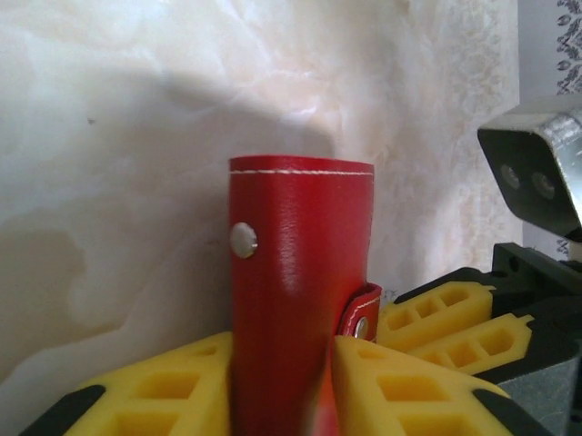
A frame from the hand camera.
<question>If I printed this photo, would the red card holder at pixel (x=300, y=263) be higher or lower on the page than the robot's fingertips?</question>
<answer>higher</answer>
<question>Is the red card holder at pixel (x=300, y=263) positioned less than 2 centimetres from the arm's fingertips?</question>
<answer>nope</answer>
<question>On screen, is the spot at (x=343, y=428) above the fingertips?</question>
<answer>nope</answer>
